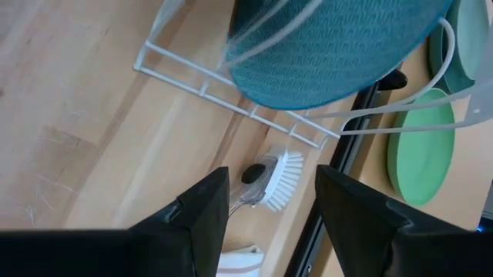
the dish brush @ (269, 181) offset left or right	right 1.9 centimeters
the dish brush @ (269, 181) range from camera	31.3 centimeters
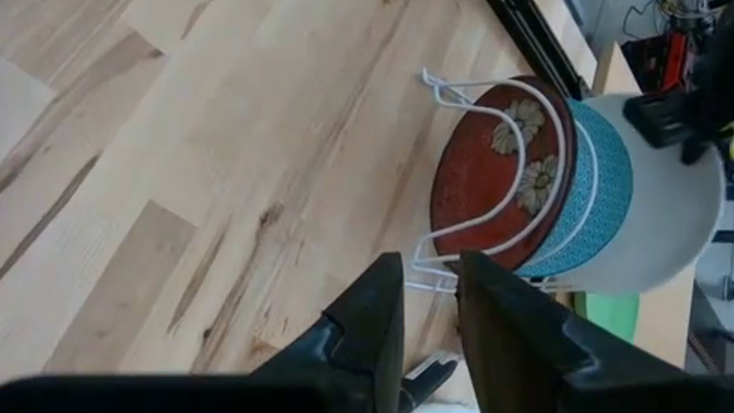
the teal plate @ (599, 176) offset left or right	right 21.4 centimeters
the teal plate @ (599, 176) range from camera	49.8 centimeters
